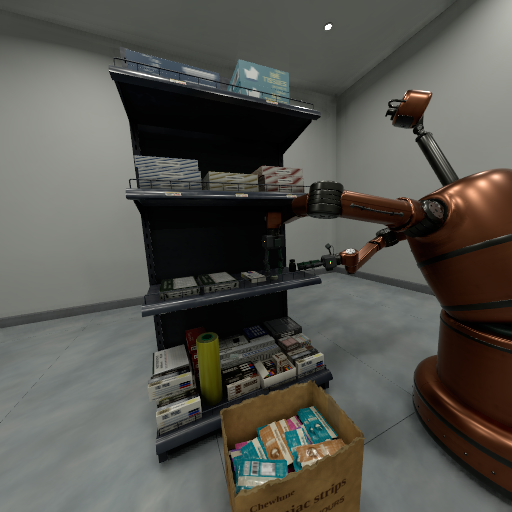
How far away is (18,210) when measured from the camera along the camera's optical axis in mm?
1895

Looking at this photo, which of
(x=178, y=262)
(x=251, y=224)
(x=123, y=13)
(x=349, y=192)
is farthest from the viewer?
(x=123, y=13)

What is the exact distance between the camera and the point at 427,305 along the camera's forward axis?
1964 millimetres

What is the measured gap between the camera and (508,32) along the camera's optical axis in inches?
62.41

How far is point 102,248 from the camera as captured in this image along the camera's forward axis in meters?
2.182

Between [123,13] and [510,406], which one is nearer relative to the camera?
[510,406]

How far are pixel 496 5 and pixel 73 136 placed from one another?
3875 mm

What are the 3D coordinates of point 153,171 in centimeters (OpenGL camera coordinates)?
(-36.1, 29.8, -70.6)

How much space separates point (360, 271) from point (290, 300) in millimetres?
1459

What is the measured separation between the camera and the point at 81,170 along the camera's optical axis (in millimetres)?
2043

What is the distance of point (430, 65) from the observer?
205.0cm

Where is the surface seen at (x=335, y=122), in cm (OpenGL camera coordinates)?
(126.9, 213.1, -320.0)

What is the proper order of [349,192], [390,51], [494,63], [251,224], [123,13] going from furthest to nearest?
[390,51] → [123,13] → [494,63] → [251,224] → [349,192]

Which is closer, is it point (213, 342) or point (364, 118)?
point (213, 342)

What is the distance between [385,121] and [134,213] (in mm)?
3236

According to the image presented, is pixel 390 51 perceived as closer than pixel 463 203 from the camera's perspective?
No

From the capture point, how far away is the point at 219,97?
28.55 inches

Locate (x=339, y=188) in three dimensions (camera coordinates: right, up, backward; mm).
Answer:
(241, 195, -580)

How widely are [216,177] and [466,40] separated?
2.800m

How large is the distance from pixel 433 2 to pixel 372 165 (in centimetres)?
140.9

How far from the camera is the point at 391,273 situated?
2.629 meters

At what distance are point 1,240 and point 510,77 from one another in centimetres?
459.5

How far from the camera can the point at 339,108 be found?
312.3 cm
